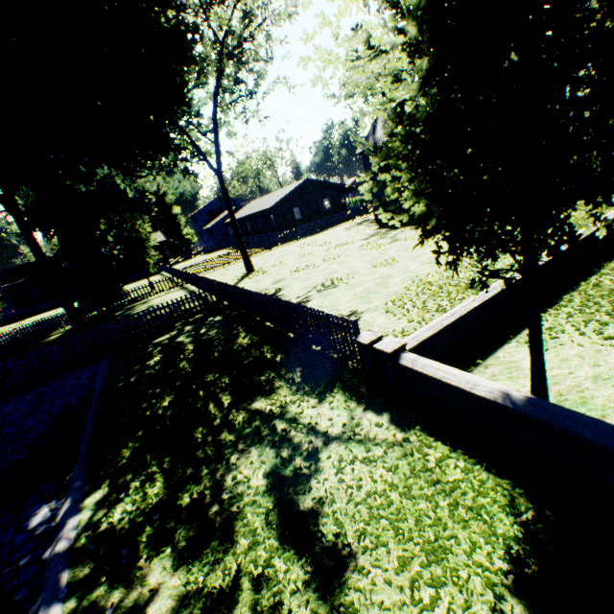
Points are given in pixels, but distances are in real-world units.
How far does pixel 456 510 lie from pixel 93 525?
18.0ft

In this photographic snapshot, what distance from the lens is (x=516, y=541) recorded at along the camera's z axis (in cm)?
318

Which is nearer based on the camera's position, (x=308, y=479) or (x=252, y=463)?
(x=308, y=479)

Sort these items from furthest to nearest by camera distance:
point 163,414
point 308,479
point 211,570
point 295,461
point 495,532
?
point 163,414 → point 295,461 → point 308,479 → point 211,570 → point 495,532

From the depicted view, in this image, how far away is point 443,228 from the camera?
430 centimetres

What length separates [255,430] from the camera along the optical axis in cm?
604

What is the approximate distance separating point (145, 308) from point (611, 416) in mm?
23928

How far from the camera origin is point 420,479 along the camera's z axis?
408cm

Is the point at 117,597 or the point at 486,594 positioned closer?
the point at 486,594

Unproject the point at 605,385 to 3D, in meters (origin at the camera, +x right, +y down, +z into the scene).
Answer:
(4.62, 1.21, 4.75)

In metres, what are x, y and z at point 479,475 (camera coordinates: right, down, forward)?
(2.22, 2.17, 3.95)

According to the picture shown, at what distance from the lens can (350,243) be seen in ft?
78.3

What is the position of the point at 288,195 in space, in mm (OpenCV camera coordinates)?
(-2464, -14722, 40438)

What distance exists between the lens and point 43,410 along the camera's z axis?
9.94m

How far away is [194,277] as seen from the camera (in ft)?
75.3

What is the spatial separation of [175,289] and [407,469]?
86.2 feet

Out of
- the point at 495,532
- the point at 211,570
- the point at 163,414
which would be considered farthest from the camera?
the point at 163,414

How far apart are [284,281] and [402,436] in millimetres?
13575

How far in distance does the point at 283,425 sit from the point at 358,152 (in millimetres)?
31368

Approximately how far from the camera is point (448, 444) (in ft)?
14.5

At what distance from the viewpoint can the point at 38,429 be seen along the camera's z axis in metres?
8.74

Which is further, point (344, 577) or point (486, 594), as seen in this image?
point (344, 577)

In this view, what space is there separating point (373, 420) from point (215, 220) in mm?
64499
